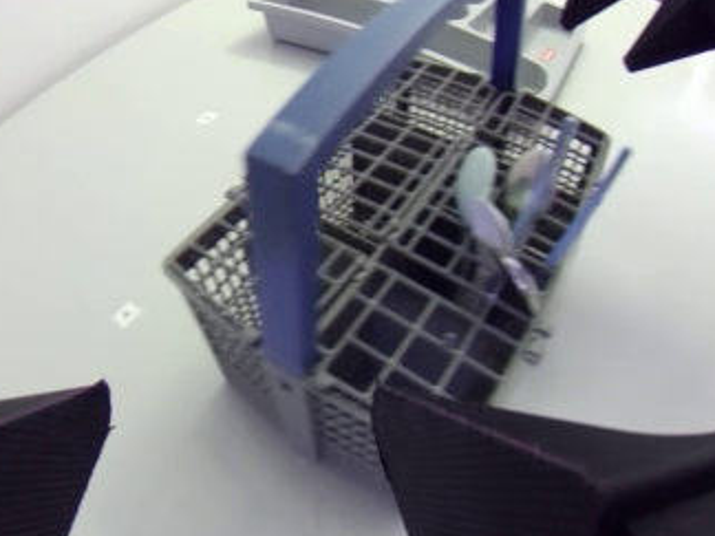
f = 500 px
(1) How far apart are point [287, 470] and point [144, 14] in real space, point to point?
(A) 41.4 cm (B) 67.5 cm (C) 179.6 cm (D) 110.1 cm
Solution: B
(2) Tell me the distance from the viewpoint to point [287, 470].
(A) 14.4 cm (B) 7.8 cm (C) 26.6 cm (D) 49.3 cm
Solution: C
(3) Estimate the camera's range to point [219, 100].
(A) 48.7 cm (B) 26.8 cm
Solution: A
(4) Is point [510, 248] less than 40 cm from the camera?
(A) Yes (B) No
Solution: A
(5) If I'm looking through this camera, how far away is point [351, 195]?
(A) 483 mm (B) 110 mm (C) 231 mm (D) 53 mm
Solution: C
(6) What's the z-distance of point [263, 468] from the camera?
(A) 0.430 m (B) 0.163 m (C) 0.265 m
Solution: C
